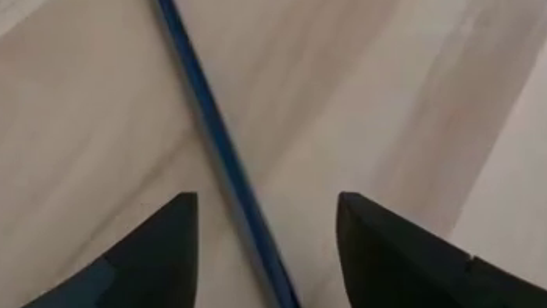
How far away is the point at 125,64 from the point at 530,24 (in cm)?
13.2

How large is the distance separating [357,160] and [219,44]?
2.16 inches

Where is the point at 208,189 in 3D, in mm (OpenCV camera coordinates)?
(-17, 9, 132)

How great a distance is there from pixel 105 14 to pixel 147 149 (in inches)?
2.05

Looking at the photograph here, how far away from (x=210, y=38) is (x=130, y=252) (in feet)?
0.316

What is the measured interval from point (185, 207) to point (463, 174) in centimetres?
8.3

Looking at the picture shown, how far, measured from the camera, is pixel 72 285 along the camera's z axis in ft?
0.210

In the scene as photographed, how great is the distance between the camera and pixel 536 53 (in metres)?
0.168

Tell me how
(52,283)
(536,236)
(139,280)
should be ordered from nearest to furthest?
1. (139,280)
2. (52,283)
3. (536,236)

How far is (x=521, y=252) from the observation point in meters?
0.135

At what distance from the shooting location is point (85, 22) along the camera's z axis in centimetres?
15.3

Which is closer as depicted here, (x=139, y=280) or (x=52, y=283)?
(x=139, y=280)

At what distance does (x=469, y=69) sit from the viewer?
162 mm

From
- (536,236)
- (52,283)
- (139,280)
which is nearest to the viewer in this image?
(139,280)

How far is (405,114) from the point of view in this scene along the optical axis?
5.94 inches

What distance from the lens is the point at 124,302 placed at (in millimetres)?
60

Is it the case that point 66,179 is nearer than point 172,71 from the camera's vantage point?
Yes

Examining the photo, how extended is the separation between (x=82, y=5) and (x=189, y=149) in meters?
0.065

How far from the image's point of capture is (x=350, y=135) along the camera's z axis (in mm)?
145

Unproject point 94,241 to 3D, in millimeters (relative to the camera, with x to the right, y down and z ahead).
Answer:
(-44, 21, 121)

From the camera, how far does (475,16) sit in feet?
0.569

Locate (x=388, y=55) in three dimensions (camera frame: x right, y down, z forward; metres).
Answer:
(0.035, -0.031, 0.161)
